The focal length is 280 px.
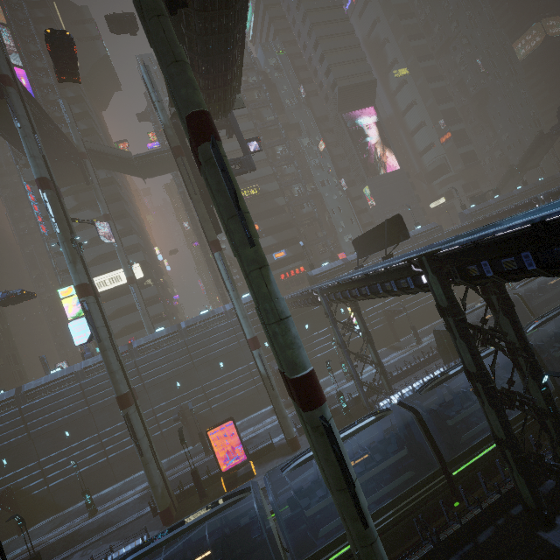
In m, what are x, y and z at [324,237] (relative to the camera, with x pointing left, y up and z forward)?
(-8.21, 7.88, 52.00)

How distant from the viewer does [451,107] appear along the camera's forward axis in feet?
233

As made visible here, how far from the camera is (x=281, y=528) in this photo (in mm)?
11891

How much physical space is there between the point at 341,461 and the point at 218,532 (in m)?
9.18

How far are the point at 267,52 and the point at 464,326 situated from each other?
6681 centimetres

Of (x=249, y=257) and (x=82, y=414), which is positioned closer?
(x=249, y=257)

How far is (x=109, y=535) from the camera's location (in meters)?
22.3

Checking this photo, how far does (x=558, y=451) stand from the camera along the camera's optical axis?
12.5m

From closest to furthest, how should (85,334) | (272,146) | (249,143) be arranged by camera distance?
(85,334) < (249,143) < (272,146)

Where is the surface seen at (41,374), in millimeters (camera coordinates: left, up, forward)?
(65251, -25981, 76625)

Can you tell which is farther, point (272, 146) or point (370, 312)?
point (272, 146)

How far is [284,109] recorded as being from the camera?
56438 mm

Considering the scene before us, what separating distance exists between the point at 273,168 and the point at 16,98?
3560 cm

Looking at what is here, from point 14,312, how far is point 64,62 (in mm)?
82844

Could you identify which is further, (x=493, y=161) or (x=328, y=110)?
(x=493, y=161)

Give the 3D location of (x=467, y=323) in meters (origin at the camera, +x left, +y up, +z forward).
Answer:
(-7.75, -1.79, 11.55)

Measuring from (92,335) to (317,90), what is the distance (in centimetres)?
6334

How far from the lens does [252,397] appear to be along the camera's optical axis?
3550cm

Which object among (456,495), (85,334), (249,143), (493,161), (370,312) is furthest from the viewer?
(493,161)

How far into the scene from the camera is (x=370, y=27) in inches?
2975

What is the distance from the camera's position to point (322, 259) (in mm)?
51312

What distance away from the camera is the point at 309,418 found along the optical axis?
8602 mm

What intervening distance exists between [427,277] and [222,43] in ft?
58.3
